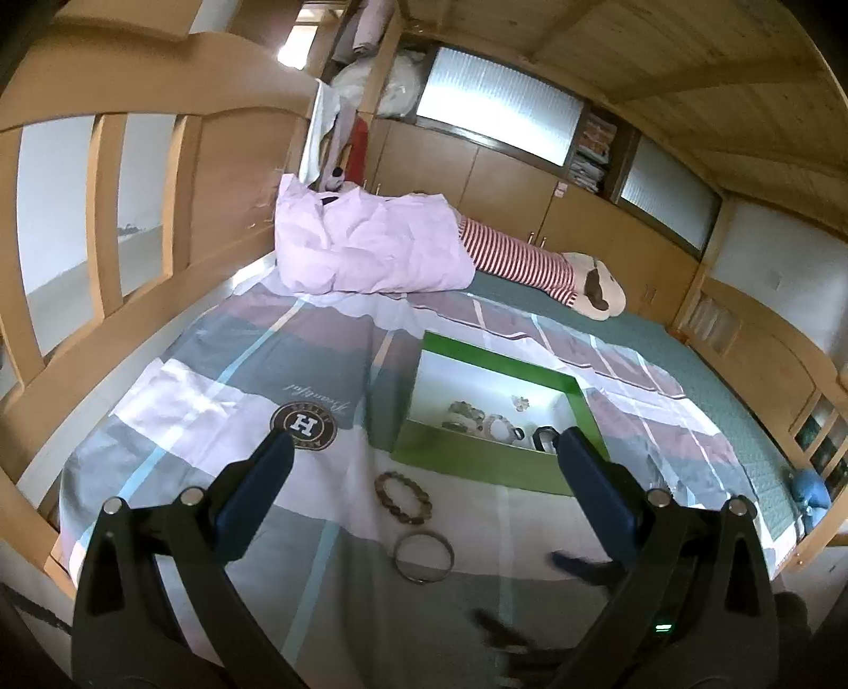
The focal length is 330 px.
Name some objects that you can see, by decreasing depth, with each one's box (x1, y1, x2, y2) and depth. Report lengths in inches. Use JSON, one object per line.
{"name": "red striped plush pillow", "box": [460, 217, 577, 306], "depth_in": 46.1}
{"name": "white plastic bag", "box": [331, 51, 423, 117], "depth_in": 41.3}
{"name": "white towel", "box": [298, 81, 341, 186], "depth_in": 25.9}
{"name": "green and white box", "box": [392, 331, 608, 495], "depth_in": 21.0}
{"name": "black bracelet", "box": [532, 426, 560, 454], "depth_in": 17.7}
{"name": "brown beaded bracelet", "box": [374, 471, 432, 526], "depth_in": 12.1}

